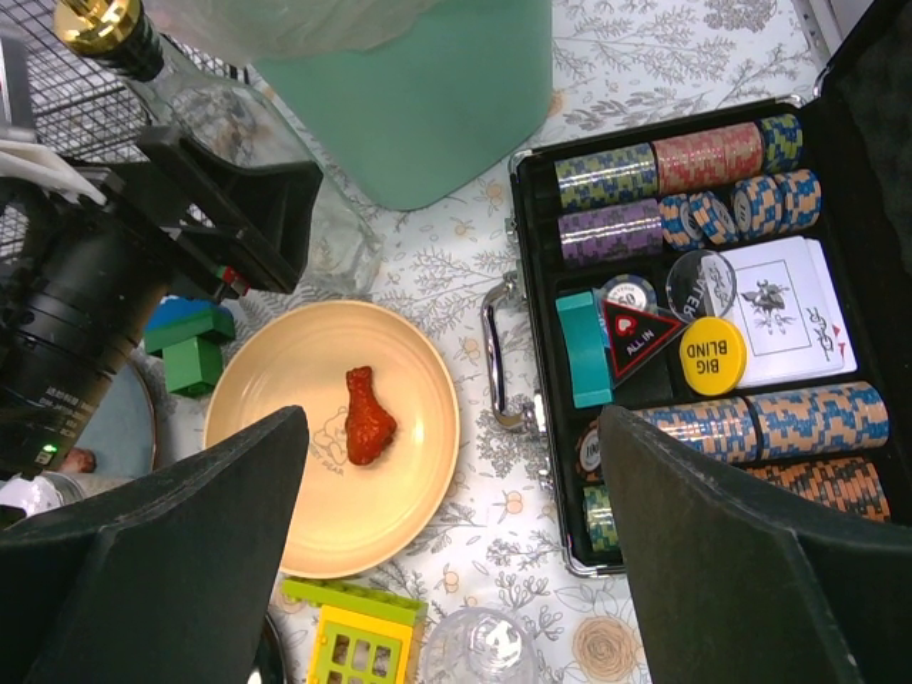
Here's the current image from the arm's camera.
Answer with one object name: which is farther from the gripper's fingertips, the yellow plate at (329, 435) or the gold cap at (99, 26)?
yellow plate

In the photo, does the poker chip case at (713, 285) need to be moved right or left to come in line with the stationary gripper?
left

Take the poker chip case at (713, 285) as the reference point: in the frame, is the gold cap at (99, 26) up or down from it?
up

To get the poker chip case at (713, 285) over to the gold cap at (99, 26), would it have to move closer to the camera or farther from the camera?
closer

